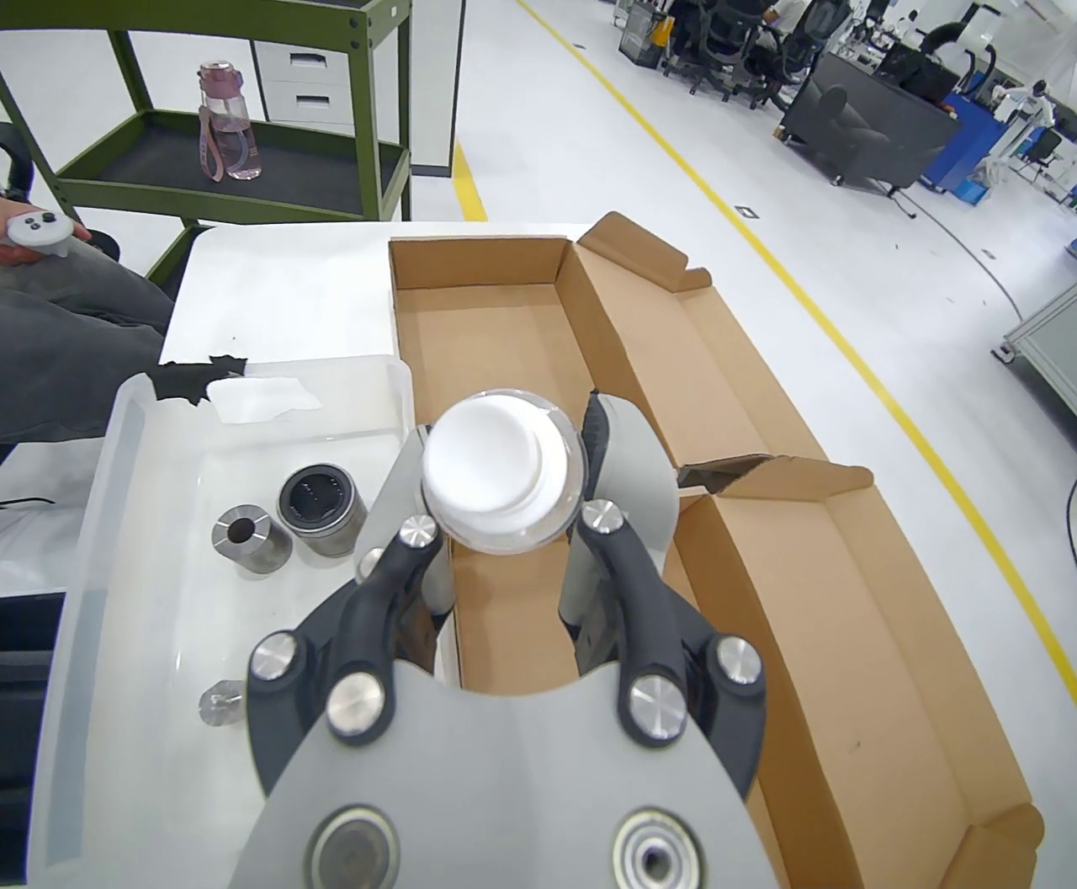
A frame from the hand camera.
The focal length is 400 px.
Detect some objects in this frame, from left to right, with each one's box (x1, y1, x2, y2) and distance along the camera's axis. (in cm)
green utility cart: [0, 0, 411, 280]; 82.2 cm
white plastic bin: [29, 356, 414, 889]; 22.4 cm
pink water bottle: [199, 61, 262, 181]; 81.1 cm
metal cylinder: [199, 680, 245, 727]; 22.2 cm
metal cylinder: [211, 504, 293, 574]; 28.4 cm
white drawer cabinet: [254, 0, 466, 175]; 144.0 cm
metal cylinder: [278, 464, 367, 557]; 31.4 cm
cardboard box: [390, 214, 1043, 889]; 26.6 cm
black office chair: [663, 0, 771, 102]; 306.1 cm
black office chair: [734, 0, 852, 111]; 313.7 cm

